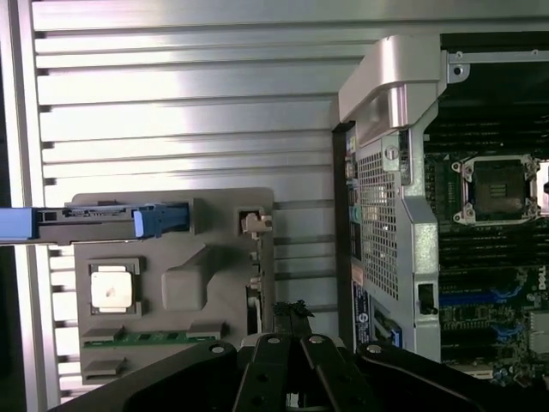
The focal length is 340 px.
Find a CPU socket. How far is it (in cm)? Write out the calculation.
Position in the image: (498, 184)
Opposite edges: (461, 191), (536, 189)
Size in the image = √((536 - 461)² + (191 - 189)²) = 75 px
Actual size ≈ 8.2 cm
Distance from the camera = focal length × actual size / size in the image = 340 × 8.2 / 75 = 37.2 cm
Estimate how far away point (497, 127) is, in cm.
36.1
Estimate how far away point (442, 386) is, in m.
0.082
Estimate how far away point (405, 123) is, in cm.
21.6
